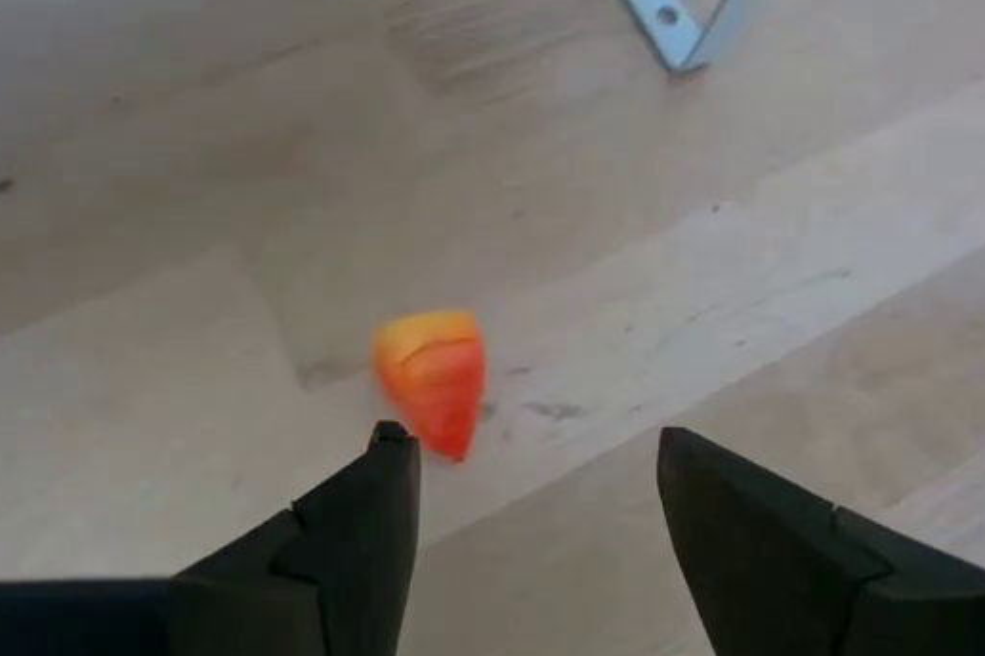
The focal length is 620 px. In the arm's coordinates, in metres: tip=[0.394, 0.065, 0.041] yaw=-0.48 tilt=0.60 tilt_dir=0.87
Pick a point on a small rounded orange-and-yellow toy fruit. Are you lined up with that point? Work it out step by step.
Small rounded orange-and-yellow toy fruit: at (430, 365)
Going straight down, the gripper lands at: (493, 462)
Offset right in the picture ≈ -0.018 m
Offset up in the picture ≈ 0.020 m
Picture right, in the arm's axes = (cos(yaw), sin(yaw)) = (cos(-0.48), sin(-0.48)) = (0.887, -0.462)
Picture up, in the arm's axes = (-sin(yaw), cos(yaw)) = (0.462, 0.887)
Move = offset right × picture right + offset up × picture up = -0.018 × (0.887, -0.462) + 0.020 × (0.462, 0.887) = (-0.007, 0.026) m
New position = tip + move = (0.394, 0.065) + (-0.007, 0.026) = (0.387, 0.091) m
Length of the move = √((-0.007)² + 0.026²) = 0.027 m
Lined up (within 0.02 m)? 0.027 ≥ 0.02, so no
